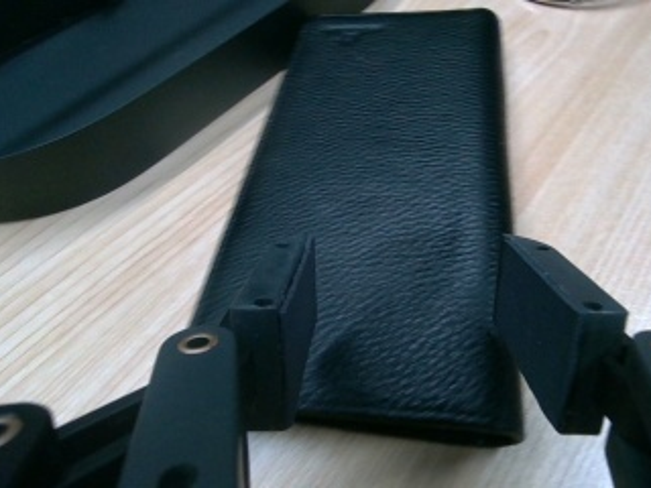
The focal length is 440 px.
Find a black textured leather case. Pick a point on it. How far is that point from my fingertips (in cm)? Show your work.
Where the fingertips would meet: pixel (402, 273), depth ≈ 11.4 cm
Black textured leather case: pixel (377, 173), depth ≈ 15.3 cm
Forward = object depth - fingertip depth = 15.3 - 11.4 = 3.9 cm
Right of the fingertips ≈ -0.5 cm
Down from the fingertips ≈ -3.2 cm
Straight-line distance = sqrt(forward^2 + right^2 + down^2) = sqrt(3.9^2 + (-0.5)^2 + (-3.2)^2) = 5.1 cm
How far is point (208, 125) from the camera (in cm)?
20.3
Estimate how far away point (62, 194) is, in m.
0.174
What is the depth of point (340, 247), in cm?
13.8
